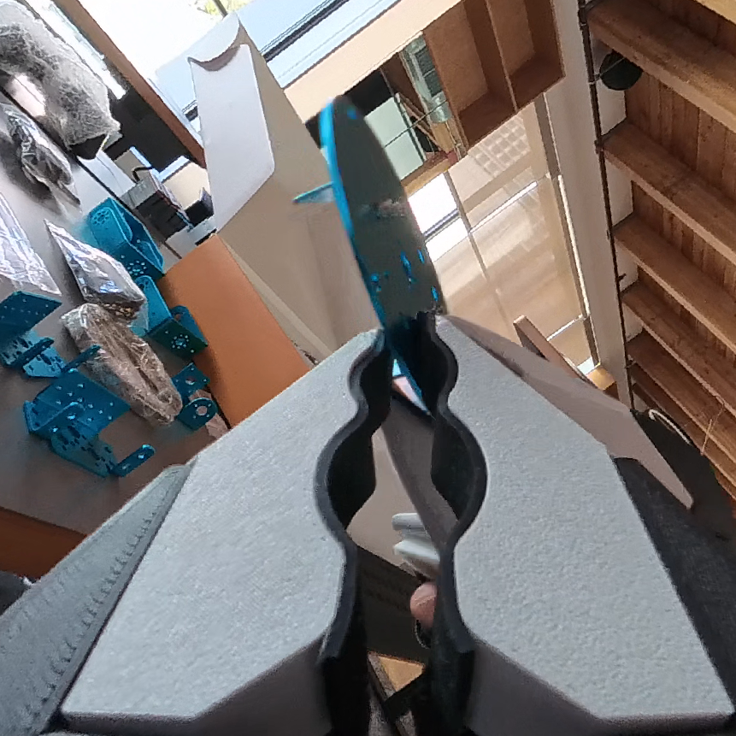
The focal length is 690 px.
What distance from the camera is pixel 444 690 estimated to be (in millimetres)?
78

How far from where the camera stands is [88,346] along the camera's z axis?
1.447 feet

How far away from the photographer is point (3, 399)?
33.0 cm

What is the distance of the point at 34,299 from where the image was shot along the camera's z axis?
1.245 feet

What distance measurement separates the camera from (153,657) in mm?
70

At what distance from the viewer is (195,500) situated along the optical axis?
90mm

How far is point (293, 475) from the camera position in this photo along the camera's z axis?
9.3 centimetres

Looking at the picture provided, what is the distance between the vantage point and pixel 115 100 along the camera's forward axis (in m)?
1.74
